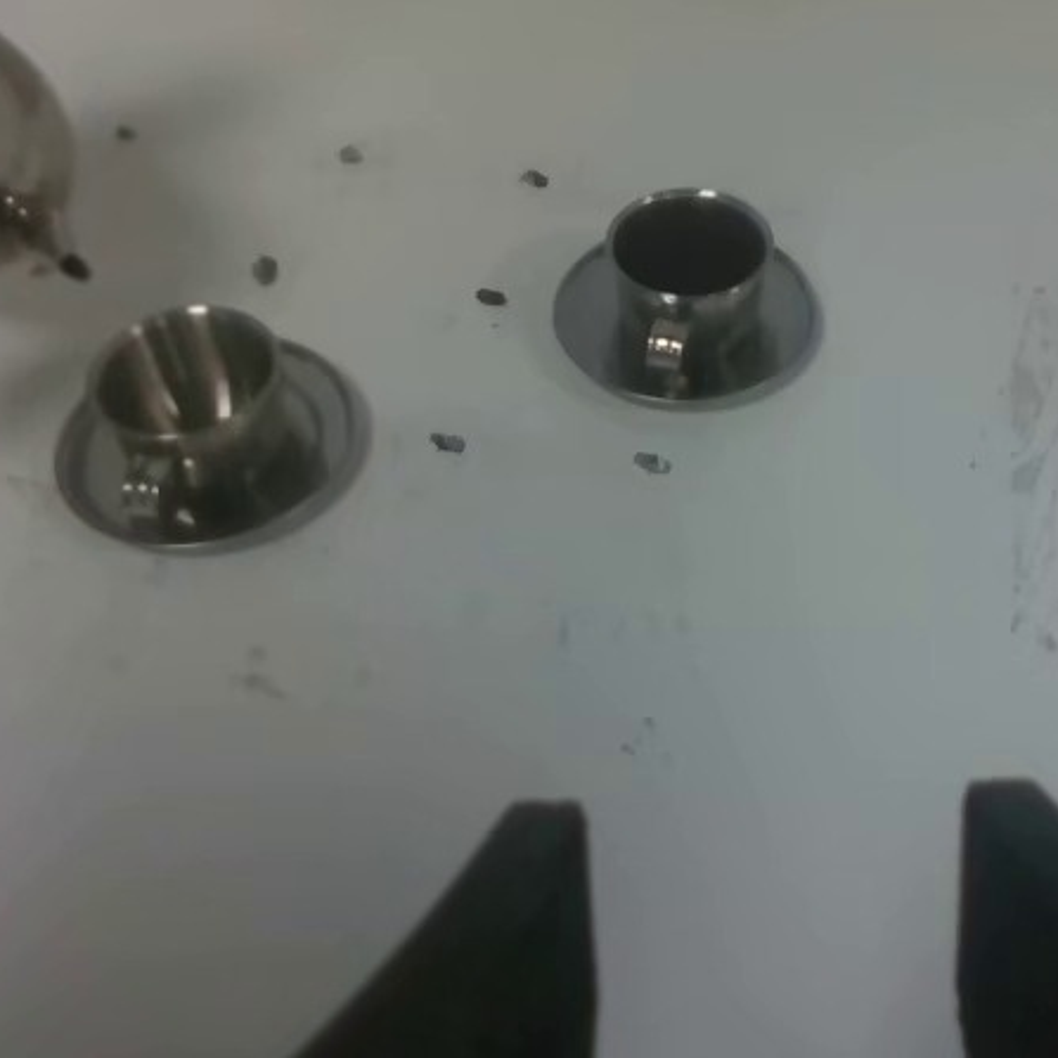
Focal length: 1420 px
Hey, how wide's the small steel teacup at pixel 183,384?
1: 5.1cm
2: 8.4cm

1: 5.1cm

